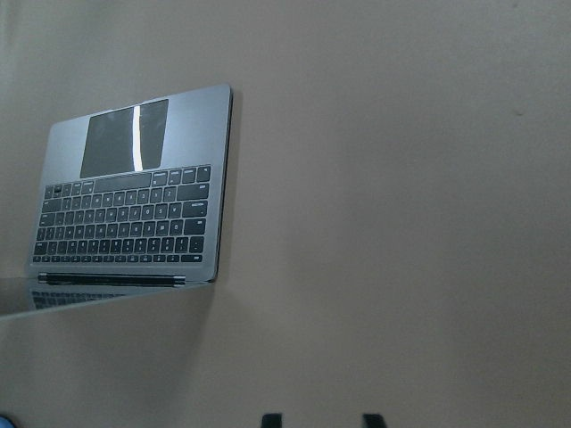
How do the surface at (134,70) and the surface at (171,399) compare, which is closer to the camera?
The surface at (171,399).
How do the surface at (103,408) and the surface at (309,277) compare, which is closer to the camera?
The surface at (309,277).
how far away is the surface at (425,142) from the camera in this shot
About 13.4 inches.
If I'm looking through this camera, how far away is the surface at (352,173)?
About 14.3 inches.
Tell me the distance between the surface at (401,317) and the surface at (171,399).
About 9.3 inches.
Can you tell how far the surface at (401,317) is from the camera?
About 12.5 inches.
What is the direct line distance between the surface at (425,142) and the surface at (103,408)?
About 16.4 inches.
